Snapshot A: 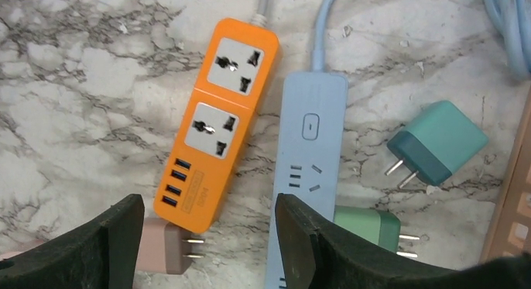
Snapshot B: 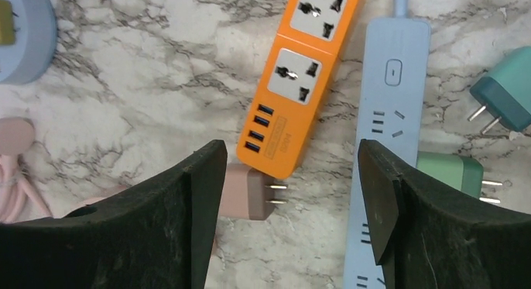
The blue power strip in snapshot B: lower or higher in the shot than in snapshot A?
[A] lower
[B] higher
[B]
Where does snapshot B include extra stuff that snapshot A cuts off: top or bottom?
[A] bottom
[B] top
[A]
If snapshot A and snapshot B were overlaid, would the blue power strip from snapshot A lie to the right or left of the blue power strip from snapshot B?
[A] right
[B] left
[B]
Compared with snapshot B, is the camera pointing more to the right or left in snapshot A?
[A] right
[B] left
[A]
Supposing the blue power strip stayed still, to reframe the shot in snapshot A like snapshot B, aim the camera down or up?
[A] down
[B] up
[A]
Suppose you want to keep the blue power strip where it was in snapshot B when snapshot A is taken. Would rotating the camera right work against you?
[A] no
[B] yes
[B]
